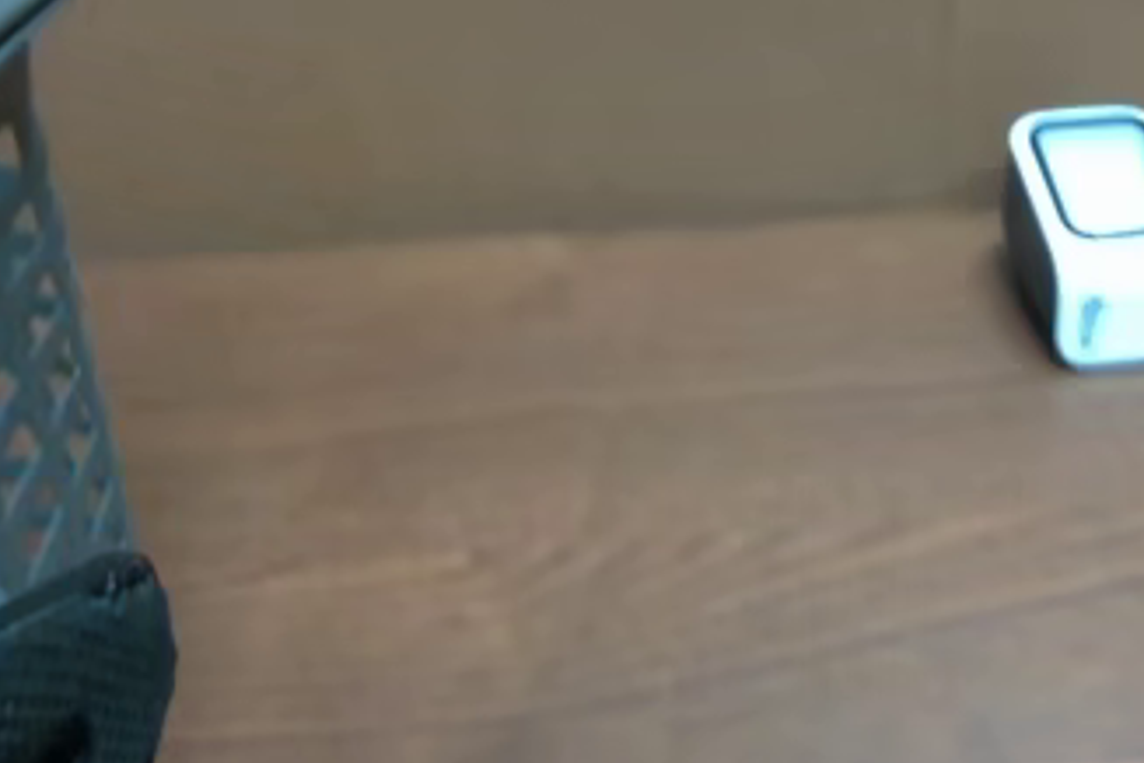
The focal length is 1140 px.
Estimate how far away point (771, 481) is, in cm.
51.9
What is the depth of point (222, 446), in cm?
54.4
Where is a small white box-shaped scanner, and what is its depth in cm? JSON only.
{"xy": [1117, 250], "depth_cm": 56.5}
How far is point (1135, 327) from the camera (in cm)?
57.2
